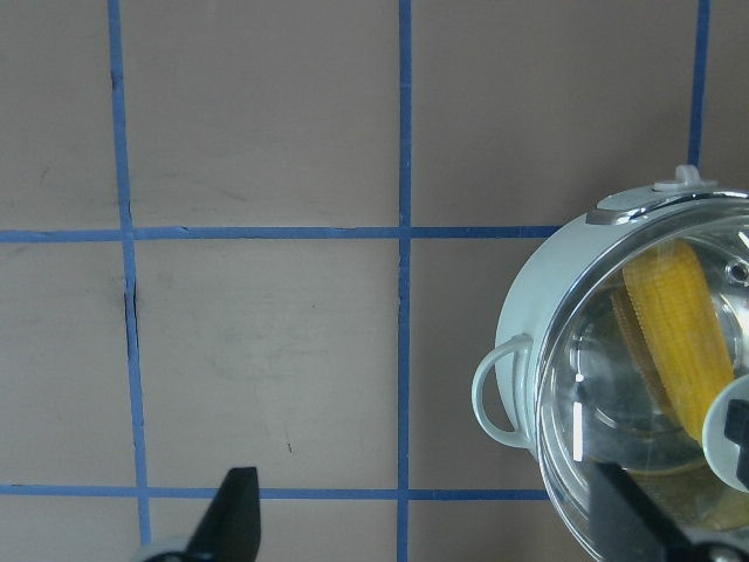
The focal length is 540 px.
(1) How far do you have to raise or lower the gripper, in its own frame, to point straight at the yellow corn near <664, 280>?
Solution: Up 3.7 centimeters.
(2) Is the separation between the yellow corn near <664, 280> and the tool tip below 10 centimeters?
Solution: No.
